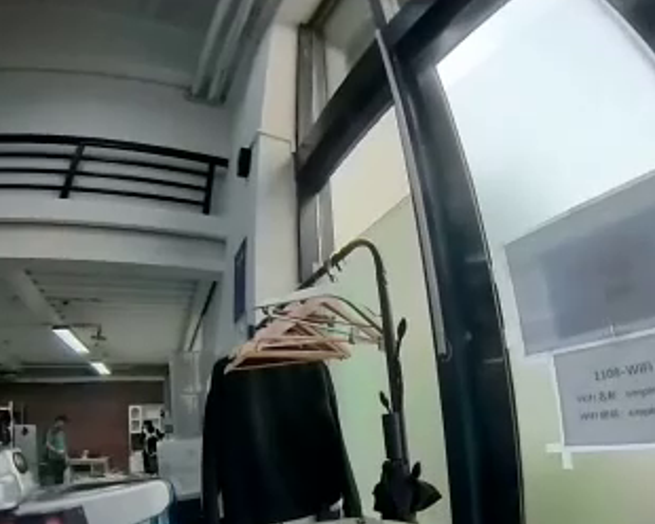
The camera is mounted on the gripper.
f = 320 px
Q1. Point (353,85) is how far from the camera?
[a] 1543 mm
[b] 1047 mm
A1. a

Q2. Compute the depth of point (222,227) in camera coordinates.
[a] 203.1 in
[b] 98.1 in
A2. b

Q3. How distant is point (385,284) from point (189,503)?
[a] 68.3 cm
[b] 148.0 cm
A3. b

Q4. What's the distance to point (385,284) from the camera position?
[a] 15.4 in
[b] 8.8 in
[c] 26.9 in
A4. c

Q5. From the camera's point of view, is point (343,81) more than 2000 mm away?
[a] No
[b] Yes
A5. a

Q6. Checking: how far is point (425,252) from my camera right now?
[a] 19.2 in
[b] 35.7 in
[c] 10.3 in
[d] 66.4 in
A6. b

